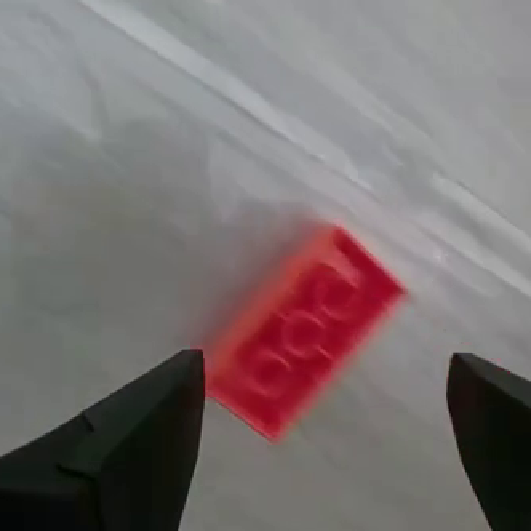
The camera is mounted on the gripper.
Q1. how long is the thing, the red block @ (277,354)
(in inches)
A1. 2.5 inches

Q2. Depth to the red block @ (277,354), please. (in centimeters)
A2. 15.5 centimeters

